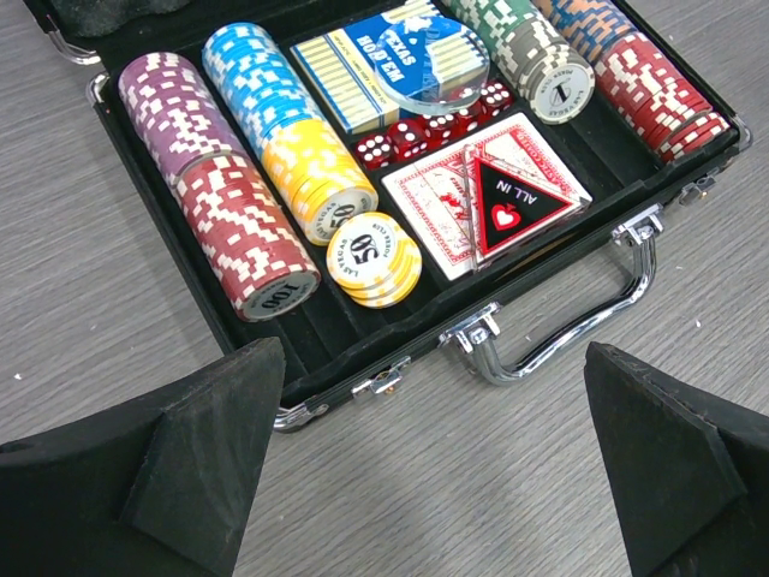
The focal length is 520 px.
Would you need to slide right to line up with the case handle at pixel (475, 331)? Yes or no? yes
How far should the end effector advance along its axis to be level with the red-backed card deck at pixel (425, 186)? 5.0 inches
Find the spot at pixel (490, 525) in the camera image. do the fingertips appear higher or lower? higher
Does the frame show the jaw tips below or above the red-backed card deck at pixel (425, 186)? below
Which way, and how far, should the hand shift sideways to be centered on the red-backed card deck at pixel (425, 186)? left: 0.2 inches
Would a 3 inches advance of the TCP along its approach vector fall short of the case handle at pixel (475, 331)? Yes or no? no
